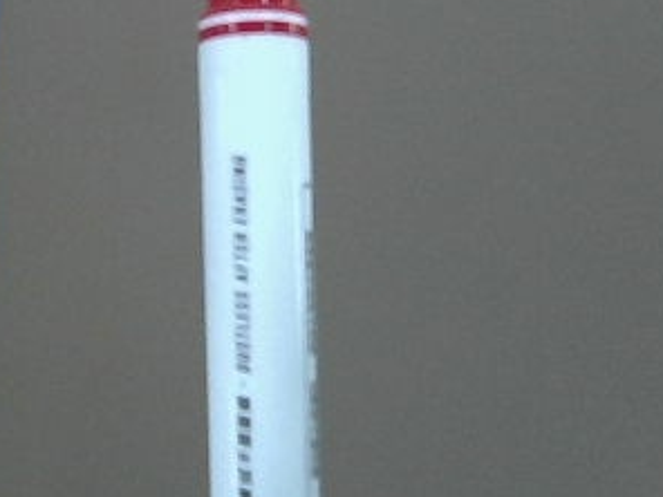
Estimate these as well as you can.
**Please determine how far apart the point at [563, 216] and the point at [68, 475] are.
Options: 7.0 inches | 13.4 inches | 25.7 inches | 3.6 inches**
7.0 inches

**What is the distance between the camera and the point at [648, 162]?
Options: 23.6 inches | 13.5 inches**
13.5 inches

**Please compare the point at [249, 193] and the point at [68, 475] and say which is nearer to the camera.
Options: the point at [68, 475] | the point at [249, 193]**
the point at [249, 193]

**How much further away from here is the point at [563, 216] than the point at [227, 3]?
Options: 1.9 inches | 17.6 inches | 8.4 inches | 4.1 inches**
8.4 inches

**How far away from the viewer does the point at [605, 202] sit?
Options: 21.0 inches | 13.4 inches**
13.4 inches

